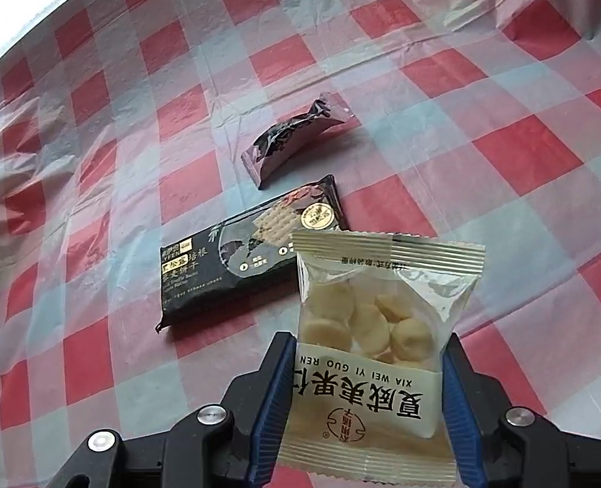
Which is the far one, the small dark wrapper @ (296, 140) or the black cracker pack @ (252, 255)?
1) the small dark wrapper
2) the black cracker pack
Answer:
1
Between the surface at (478, 437) and the red-checked tablecloth @ (496, 61), which is nearer the lens?
1) the surface at (478, 437)
2) the red-checked tablecloth @ (496, 61)
Answer:
1
For the log: distance between the small dark wrapper @ (296, 140) and the black cracker pack @ (252, 255)?
1) 95 mm
2) 31 mm
3) 18 mm
4) 54 mm
Answer:
1
